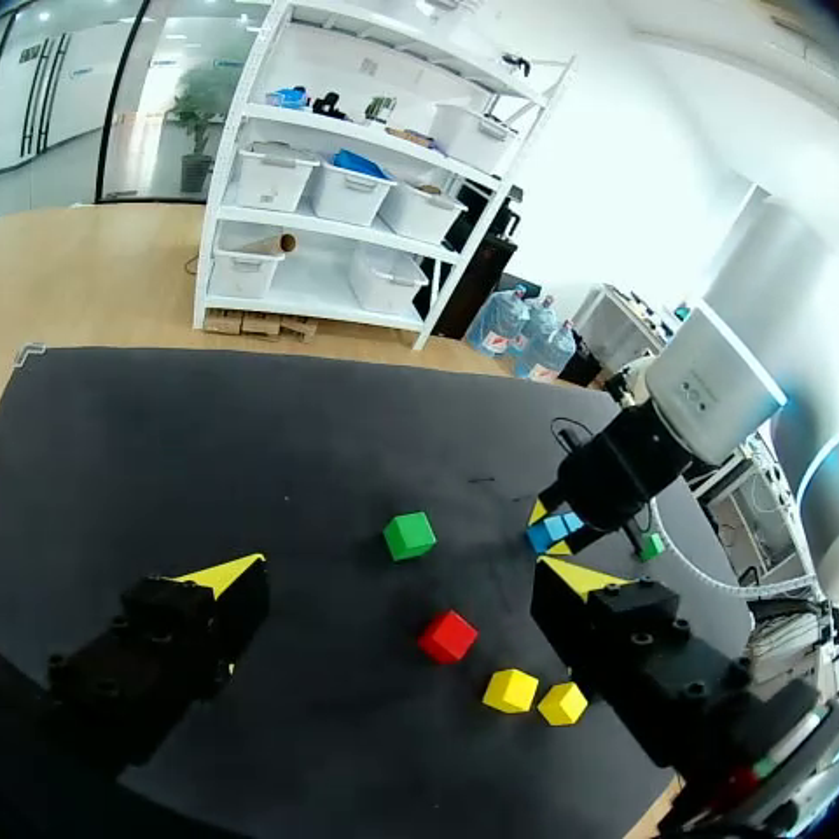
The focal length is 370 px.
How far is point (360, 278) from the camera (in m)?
1.663
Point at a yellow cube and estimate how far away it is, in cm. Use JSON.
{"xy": [513, 689], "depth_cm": 22.6}
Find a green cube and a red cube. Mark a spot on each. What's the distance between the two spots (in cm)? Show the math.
Green cube: pixel (408, 533), depth ≈ 29.4 cm
Red cube: pixel (446, 638), depth ≈ 24.2 cm
Offset across the image ≈ 7.7 cm
Depth offset = 29.4 - 24.2 = 5.2 cm
Total distance = √(offset across the image² + depth offset²) = √(7.7² + 5.2²) = 9.3 cm
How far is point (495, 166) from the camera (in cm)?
119.8
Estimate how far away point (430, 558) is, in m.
0.319
